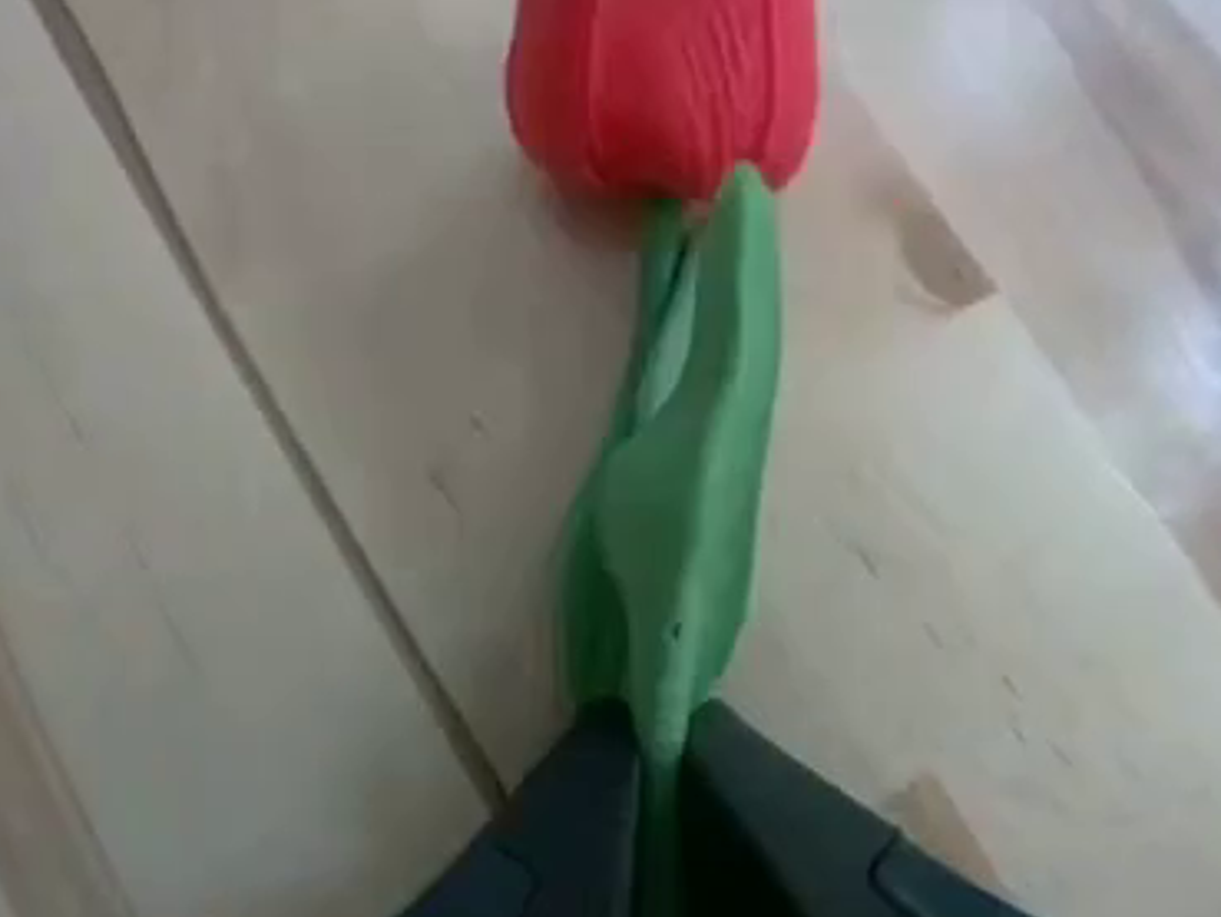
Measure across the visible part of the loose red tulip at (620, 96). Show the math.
True size ≈ 3.4 cm
Opposite edges: (507, 96), (818, 96)
Size in the image = 818 − 507 = 311 px
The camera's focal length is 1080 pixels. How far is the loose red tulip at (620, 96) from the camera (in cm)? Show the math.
Distance from the camera = focal length × true size / size in the image = 1080 × 3.4 / 311 = 11.8 cm
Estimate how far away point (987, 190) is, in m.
0.144
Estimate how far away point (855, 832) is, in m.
0.075
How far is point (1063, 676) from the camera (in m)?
0.124
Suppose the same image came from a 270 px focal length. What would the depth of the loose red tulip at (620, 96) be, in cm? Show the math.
Distance from the camera = focal length × true size / size in the image = 270 × 3.4 / 311 = 3.0 cm
